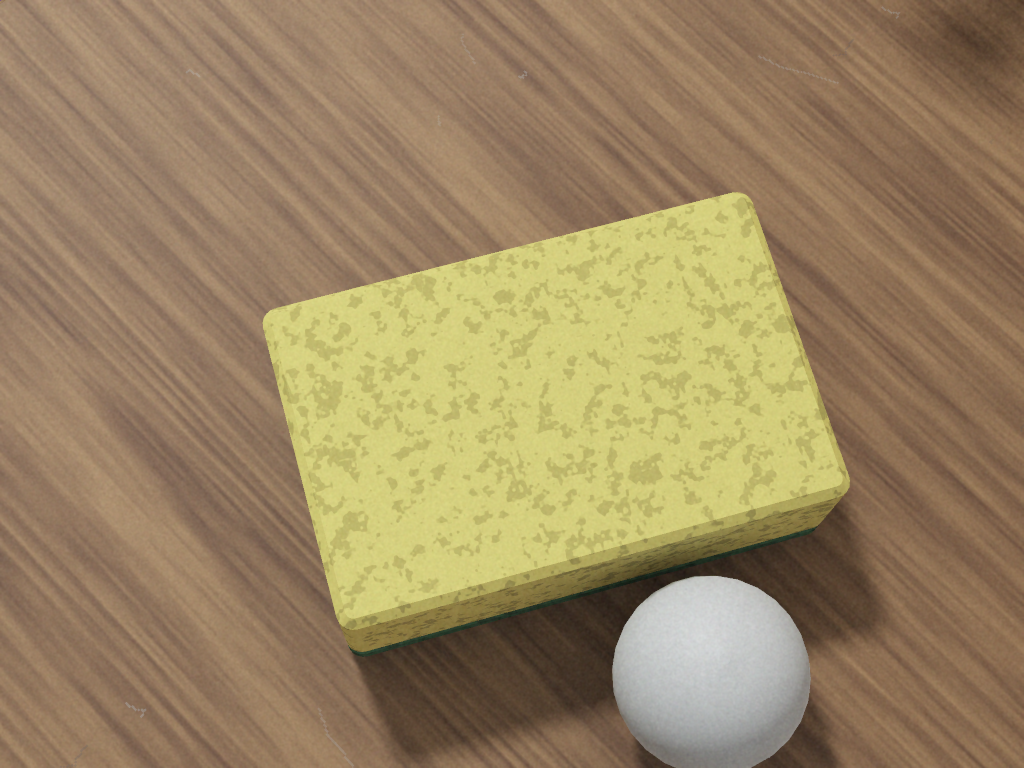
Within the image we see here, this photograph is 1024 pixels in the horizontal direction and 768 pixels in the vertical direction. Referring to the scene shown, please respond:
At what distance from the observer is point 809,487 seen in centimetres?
37.0

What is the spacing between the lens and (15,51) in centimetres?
44.1

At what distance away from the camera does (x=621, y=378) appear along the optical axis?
37.6cm

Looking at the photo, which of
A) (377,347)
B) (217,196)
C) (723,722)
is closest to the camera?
(723,722)

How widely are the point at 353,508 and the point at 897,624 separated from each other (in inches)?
5.18

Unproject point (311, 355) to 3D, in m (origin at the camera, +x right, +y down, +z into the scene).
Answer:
(-0.044, -0.006, 0.376)

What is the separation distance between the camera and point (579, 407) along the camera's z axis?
14.73 inches

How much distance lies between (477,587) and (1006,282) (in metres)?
0.161

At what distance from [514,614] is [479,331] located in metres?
0.067

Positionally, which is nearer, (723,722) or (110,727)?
(723,722)

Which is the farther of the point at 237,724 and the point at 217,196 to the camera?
the point at 217,196

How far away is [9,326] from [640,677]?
0.579 ft

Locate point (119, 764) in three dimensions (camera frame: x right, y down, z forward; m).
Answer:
(-0.088, 0.085, 0.387)

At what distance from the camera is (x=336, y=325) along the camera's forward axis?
0.379 m

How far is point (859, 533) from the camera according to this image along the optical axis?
407 mm

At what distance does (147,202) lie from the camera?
16.89 inches

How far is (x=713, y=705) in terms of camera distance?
1.160 ft

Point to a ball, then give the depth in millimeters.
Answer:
[711,674], 354 millimeters
